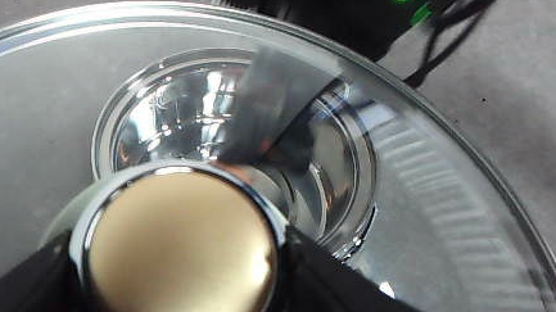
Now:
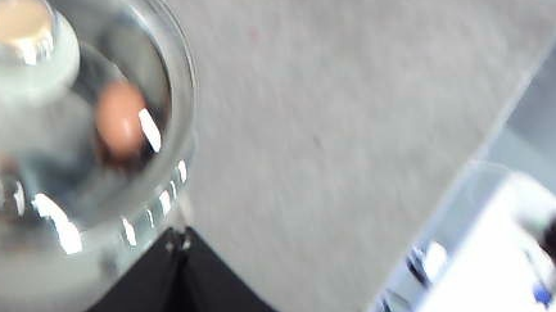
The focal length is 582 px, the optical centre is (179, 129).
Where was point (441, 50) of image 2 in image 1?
out of view
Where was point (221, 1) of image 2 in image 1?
hidden
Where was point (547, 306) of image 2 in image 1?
out of view
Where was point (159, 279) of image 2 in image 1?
on the gripper
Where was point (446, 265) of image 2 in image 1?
out of view
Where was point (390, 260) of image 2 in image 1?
out of view
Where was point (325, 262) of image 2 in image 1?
out of view
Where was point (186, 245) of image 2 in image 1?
on the gripper
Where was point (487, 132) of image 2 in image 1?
out of view
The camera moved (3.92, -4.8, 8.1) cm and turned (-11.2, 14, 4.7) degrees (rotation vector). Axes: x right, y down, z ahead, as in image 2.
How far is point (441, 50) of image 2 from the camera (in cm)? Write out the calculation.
Match in image 1: out of view, so can't triangulate
Depth: about 65.8 cm
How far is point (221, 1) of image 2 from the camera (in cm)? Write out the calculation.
Match in image 1: hidden, so can't triangulate
Depth: about 63.4 cm
